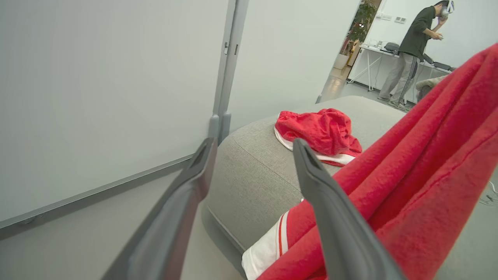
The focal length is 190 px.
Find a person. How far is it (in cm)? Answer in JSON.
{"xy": [412, 50], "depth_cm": 229.5}
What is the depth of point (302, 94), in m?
1.19
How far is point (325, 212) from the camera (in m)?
0.07
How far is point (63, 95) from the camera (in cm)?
37.4
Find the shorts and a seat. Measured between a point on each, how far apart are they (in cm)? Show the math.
Shorts: at (319, 132), depth ≈ 37.7 cm
Seat: at (252, 171), depth ≈ 39.6 cm
Gap in the image plane ≈ 15.5 cm
Depth gap = 39.6 - 37.7 = 1.9 cm
Distance = sqrt(gap in the image plane^2 + depth gap^2) = sqrt(15.5^2 + 1.9^2) = 15.6 cm
